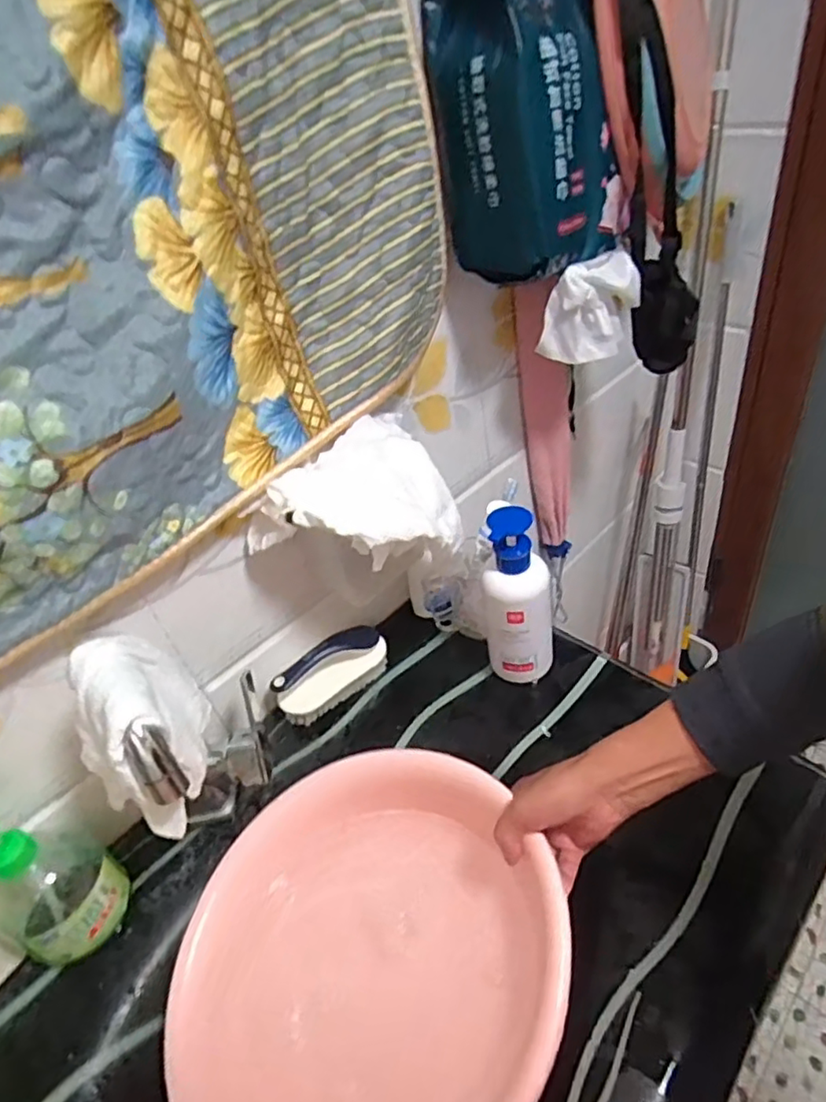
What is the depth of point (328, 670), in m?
0.68
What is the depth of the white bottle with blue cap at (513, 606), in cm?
65.7
